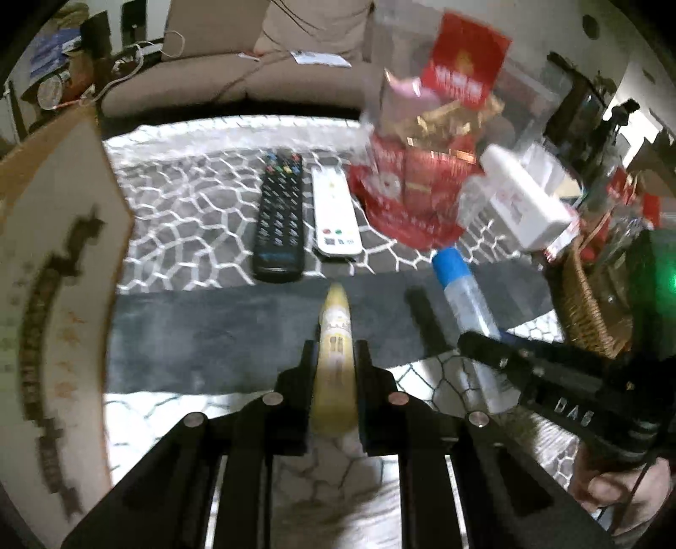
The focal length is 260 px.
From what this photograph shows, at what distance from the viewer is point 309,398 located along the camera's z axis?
82 mm

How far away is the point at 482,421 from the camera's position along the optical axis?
0.063 meters

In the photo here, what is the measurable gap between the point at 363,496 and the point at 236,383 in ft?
0.398

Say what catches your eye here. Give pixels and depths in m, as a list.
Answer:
- yellow marker (335,338): 0.119 m

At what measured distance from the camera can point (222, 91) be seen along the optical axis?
653 millimetres

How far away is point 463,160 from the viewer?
20.2 centimetres

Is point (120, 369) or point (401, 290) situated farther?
point (401, 290)

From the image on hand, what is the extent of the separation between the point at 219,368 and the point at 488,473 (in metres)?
0.175

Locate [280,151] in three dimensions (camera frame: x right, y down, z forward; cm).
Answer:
(-7.1, -16.6, 29.3)

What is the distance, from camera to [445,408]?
0.594 feet

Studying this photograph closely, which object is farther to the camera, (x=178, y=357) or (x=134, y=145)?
(x=134, y=145)

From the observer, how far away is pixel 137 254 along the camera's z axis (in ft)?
0.663

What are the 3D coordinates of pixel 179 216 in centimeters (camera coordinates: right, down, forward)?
(-16.9, -7.2, 23.5)

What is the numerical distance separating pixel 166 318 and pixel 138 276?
0.190 ft

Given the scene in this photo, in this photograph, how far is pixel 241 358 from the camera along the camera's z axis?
17.6 cm

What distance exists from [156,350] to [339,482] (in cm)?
16.6

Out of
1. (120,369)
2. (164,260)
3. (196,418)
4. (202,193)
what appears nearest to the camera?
(196,418)

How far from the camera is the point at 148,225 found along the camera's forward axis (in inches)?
8.72
